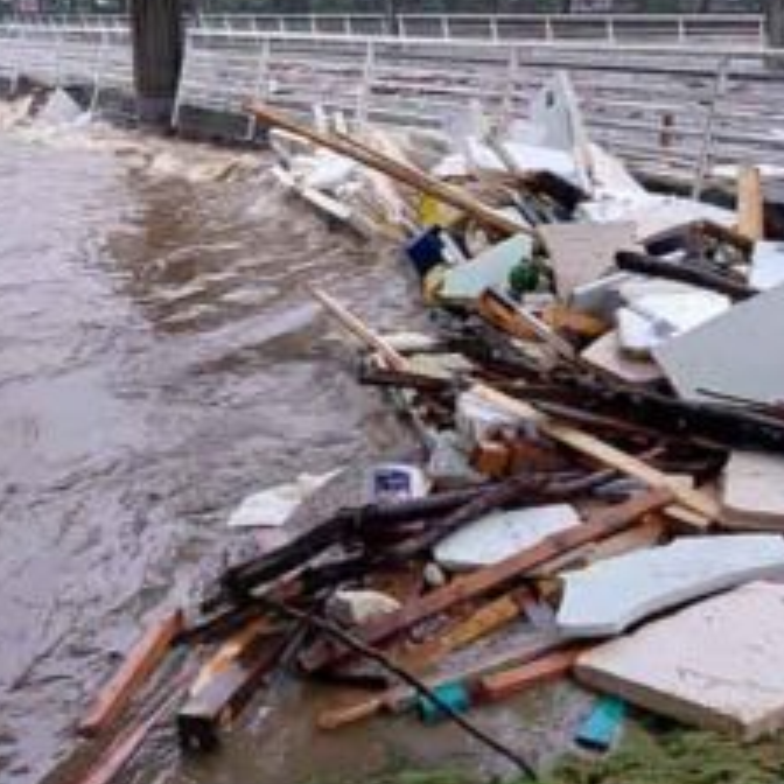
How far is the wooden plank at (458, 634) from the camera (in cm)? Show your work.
Edge pixels: (403, 661), (522, 599)
Physical size: about 42.6 cm
Apparent size = sqrt((522 - 403)^2 + (661 - 599)^2) = 134 px
Focal length: about 1230 px
Depth = focal length * physical size / apparent size = 1230 * 42.6 / 134 = 391.0 cm
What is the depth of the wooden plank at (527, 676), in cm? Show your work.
Edge pixels: (471, 690), (583, 652)
Physical size: about 34.6 cm
Apparent size = sqrt((583 - 471)^2 + (690 - 652)^2) = 118 px
Depth = focal length * physical size / apparent size = 1230 * 34.6 / 118 = 360.7 cm
